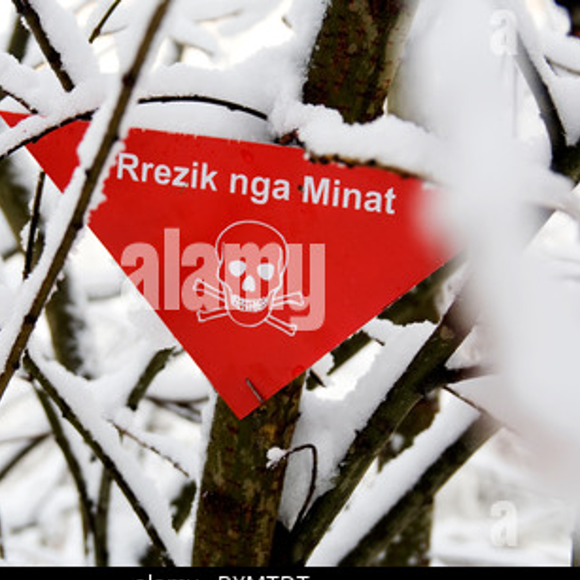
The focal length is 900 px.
Query: Checking: how far is the triangular sign located at <252, 248> from my camera right now? Reply in plain English.
Result: The range from the camera to the triangular sign located at <252, 248> is 51.0 centimeters.
